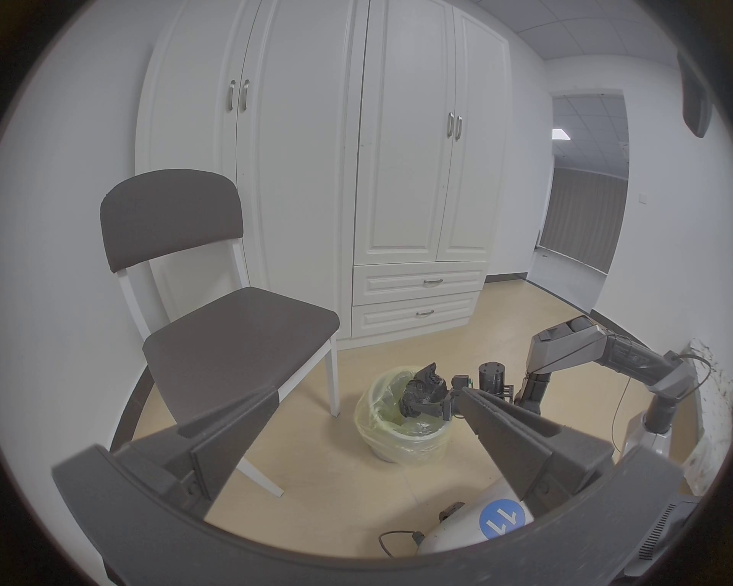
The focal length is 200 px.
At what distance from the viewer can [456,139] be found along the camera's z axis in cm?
64.6

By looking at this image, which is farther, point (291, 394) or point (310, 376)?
point (310, 376)

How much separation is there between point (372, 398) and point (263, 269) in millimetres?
558

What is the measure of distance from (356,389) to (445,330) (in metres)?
0.675

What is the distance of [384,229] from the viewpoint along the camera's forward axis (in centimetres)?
74.5

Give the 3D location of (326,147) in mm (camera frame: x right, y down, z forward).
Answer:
(-126, -476, 545)

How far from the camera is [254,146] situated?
18.63 inches

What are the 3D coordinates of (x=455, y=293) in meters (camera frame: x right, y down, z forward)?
(0.491, -0.002, 1.023)

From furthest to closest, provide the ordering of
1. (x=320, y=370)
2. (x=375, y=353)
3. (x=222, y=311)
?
(x=375, y=353), (x=320, y=370), (x=222, y=311)

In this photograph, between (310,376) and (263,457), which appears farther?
(310,376)

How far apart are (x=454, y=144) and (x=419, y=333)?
945mm

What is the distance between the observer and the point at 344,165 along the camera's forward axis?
59.2 cm

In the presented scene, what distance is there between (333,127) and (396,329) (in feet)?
2.983

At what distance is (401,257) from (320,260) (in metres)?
0.339

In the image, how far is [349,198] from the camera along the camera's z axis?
2.129ft

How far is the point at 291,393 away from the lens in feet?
2.350

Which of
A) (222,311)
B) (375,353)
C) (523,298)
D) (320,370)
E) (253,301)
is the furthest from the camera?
(523,298)

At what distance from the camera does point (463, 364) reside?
895 millimetres

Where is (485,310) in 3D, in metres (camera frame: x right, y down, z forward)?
(0.933, 0.131, 1.400)

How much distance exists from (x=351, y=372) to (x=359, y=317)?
0.249m

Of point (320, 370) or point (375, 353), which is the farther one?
point (375, 353)

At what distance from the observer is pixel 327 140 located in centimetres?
53.5

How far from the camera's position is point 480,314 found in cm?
134.5
